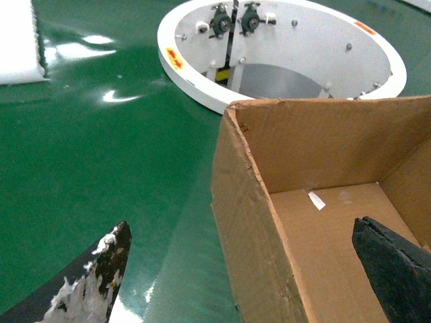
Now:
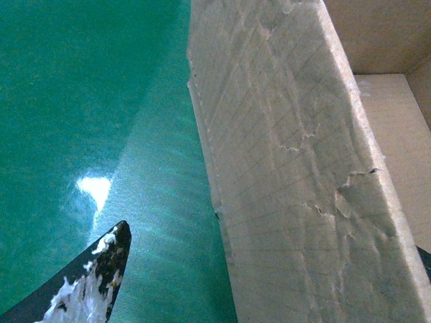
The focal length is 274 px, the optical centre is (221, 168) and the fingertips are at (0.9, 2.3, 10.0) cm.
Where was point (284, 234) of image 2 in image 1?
[271, 313]
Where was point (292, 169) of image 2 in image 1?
[269, 274]
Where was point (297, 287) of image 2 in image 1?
out of view
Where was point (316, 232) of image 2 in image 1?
[283, 308]
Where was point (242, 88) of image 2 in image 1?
[244, 224]
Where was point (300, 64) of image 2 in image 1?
[266, 223]
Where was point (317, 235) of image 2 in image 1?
[283, 309]
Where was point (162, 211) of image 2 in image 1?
[195, 305]
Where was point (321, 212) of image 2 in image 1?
[283, 296]
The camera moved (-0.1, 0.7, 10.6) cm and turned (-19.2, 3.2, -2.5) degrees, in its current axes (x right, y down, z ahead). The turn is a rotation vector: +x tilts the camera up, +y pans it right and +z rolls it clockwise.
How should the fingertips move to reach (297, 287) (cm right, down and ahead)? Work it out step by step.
In image 1: out of view, so can't triangulate
Depth ≈ 10.4 cm
Right of the camera = (x - centre x) × depth / focal length = (297 - 221) × 10.4 / 274 = 2.9 cm
Down from the camera = (y - centre y) × depth / focal length = (287 - 168) × 10.4 / 274 = 4.5 cm
From the fingertips = (right, down, depth) - fingertips = (2.9, 4.5, 10.4) - (0.9, 2.3, 10.0) = (2.0, 2.2, 0.4) cm
Between the fingers? no
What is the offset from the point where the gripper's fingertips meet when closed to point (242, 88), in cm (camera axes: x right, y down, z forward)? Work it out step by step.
In image 1: (244, 224)
Lens distortion: small
Without the rotation = (244, 224) rotated by (19.2, -3.2, 2.5) degrees = (228, 132)
Parallax in y = 132 - 88 = 44 px
Pixels from centre = 132 - 168 = -36 px
Depth = (focal length × move down - pixels from centre × move ahead) / parallax = (274 × 0.7 - (-36) × 10.6) / 44 = (191.8 - (-381.6)) / 44 = 573.4 / 44 = 13.0 cm
Right of the camera = (x - centre x) × depth / focal length = (242 - 221) × 13.0 / 274 = 1.0 cm
Down from the camera = (y - centre y) × depth / focal length = (88 - 168) × 13.0 / 274 = -3.8 cm
From the fingertips = (right, down, depth) - fingertips = (1.0, -3.8, 13.0) - (0.9, 2.3, 10.0) = (0.1, -6.1, 3.0) cm
Between the fingers? no
